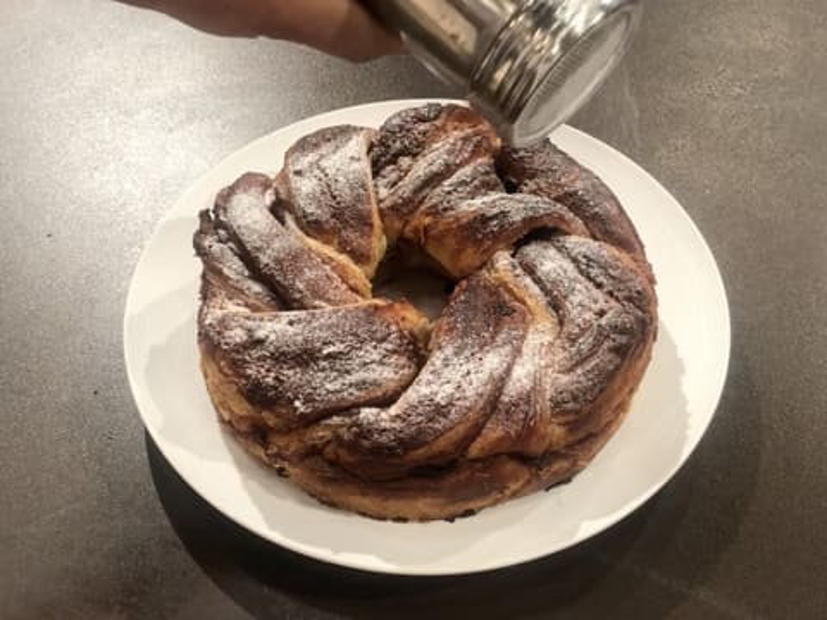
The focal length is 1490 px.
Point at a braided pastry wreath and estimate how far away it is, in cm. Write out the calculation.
Pixel: (388, 355)
Opposite edges: (202, 307), (653, 324)
Size in the image = sqrt((653 - 202)^2 + (324 - 307)^2) = 451 px
Actual size: about 22.3 cm
Depth = focal length * actual size / size in the image = 1490 * 22.3 / 451 = 73.7 cm
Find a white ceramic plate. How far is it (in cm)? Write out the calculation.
Pixel: (491, 529)
Opposite edges: (135, 395), (719, 384)
Size in the image = sqrt((719 - 135)^2 + (395 - 384)^2) = 584 px
Actual size: about 29.5 cm
Depth = focal length * actual size / size in the image = 1490 * 29.5 / 584 = 75.3 cm
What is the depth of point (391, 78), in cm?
99.5
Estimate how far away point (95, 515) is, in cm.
77.9
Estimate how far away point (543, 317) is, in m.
0.740
